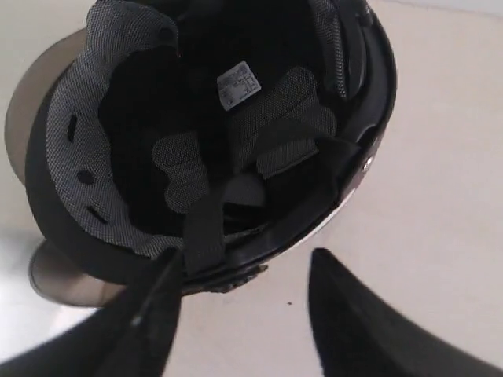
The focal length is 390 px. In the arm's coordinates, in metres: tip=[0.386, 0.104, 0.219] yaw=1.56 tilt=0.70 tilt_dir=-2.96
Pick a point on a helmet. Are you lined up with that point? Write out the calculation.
Helmet: at (212, 133)
Where the gripper would land if lowered vertically: (284, 293)
Offset right in the picture: about -0.060 m
Offset up in the picture: about 0.136 m
Picture right, in the arm's axes = (cos(yaw), sin(yaw)) = (cos(1.56), sin(1.56)) = (0.011, 1.000)
Picture up, in the arm's axes = (-sin(yaw), cos(yaw)) = (-1.000, 0.011)
Move = offset right * picture right + offset up * picture up = -0.060 * (0.011, 1.000) + 0.136 * (-1.000, 0.011) = (-0.137, -0.059) m
Goal = tip + move = (0.386, 0.104) + (-0.137, -0.059) = (0.249, 0.045) m
Length of the move = sqrt((-0.137)^2 + (-0.059)^2) = 0.149 m
Lined up (within 0.02 m)? 0.149 >= 0.02, so no
